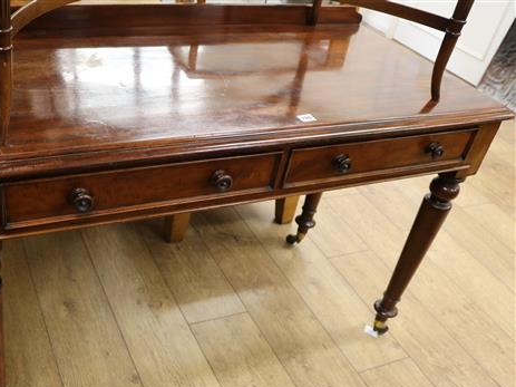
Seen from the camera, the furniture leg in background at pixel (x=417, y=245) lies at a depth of 2.4 m.
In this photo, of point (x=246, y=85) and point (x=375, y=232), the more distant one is point (x=375, y=232).
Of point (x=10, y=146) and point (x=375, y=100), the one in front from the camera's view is point (x=10, y=146).
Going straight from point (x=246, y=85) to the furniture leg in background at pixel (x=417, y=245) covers 0.7 m.
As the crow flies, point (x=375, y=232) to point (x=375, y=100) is 1.0 m.
